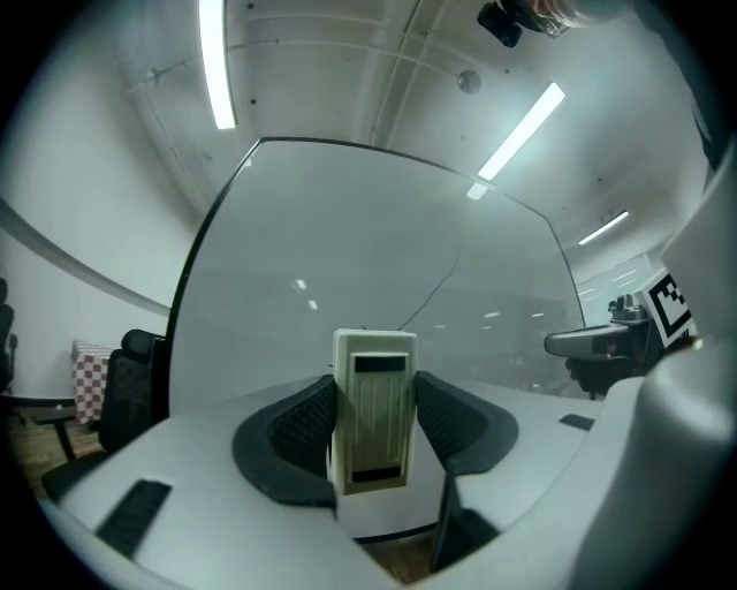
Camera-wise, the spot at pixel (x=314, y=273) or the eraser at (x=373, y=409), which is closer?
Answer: The eraser at (x=373, y=409)
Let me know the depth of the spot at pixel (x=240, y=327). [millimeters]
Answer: 233 mm
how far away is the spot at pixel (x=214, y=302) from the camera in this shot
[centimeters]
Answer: 23.5 cm
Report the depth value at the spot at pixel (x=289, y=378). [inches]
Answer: 8.8 in
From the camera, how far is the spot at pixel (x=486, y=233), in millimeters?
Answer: 430 mm
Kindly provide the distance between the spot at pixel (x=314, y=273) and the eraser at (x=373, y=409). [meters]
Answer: 0.237 m
